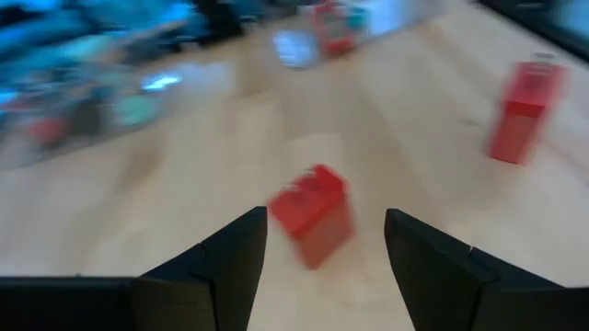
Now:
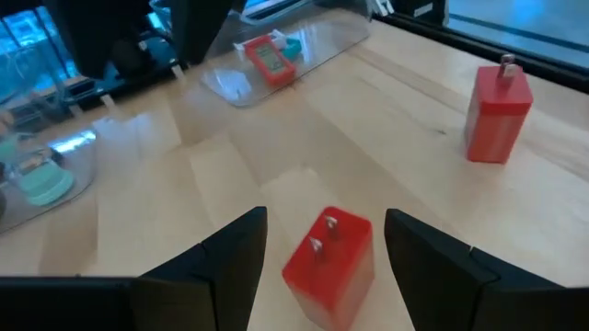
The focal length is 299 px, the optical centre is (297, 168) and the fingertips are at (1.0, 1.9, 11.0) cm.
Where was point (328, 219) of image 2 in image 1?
[312, 172]
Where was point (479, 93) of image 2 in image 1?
[507, 89]
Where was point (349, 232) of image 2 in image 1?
[326, 186]
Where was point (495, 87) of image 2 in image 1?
[523, 85]
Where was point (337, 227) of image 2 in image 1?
[318, 180]
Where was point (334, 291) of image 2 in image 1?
[304, 224]
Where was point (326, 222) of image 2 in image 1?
[311, 175]
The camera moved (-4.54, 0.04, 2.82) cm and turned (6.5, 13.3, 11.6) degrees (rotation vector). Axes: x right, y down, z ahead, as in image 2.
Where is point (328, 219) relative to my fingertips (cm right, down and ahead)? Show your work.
In image 1: (312, 172)
Lens distortion: small
Corrected for the turn = (312, 172) rotated by (-6.5, -13.3, -11.6) degrees = (246, 210)
Shift in x = 246 − 328 = -82 px
Pixels from centre = 246 − 297 = -51 px
Depth = (focal length × move right − pixels from centre × move ahead) ÷ shift = (299 × (-4.54) − (-51) × 2.82) ÷ (-82) = (-1357.46 − (-143.82)) ÷ (-82) = -1213.64 ÷ (-82) = 14.8 cm
Right of the camera = (x − centre x) × depth ÷ focal length = (328 − 297) × 14.8 ÷ 299 = 1.5 cm
Down from the camera = (y − centre y) × depth ÷ focal length = (219 − 168) × 14.8 ÷ 299 = 2.5 cm
From the fingertips = (right, down, depth) − fingertips = (1.5, 2.5, 14.8) − (1.0, 1.9, 11.0) = (0.5, 0.6, 3.8) cm
Would closing now pinch that exact spot? no
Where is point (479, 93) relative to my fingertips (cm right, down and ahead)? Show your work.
In image 1: (507, 89)
Lens distortion: small
Corrected for the turn = (507, 89) rotated by (-6.5, -13.3, -11.6) degrees = (399, 103)
Shift in x = 399 − 479 = -80 px
Pixels from centre = 399 − 297 = 102 px
Depth = (focal length × move right − pixels from centre × move ahead) ÷ shift = (299 × (-4.54) − 102 × 2.82) ÷ (-80) = (-1357.46 − 287.64) ÷ (-80) = -1645.1 ÷ (-80) = 20.6 cm
Right of the camera ≈ 12.7 cm
Down from the camera ≈ -5.3 cm
From the fingertips = (right, down, depth) − fingertips = (12.7, -5.3, 20.6) − (1.0, 1.9, 11.0) = (11.7, -7.2, 9.6) cm
Would closing now pinch that exact spot? no
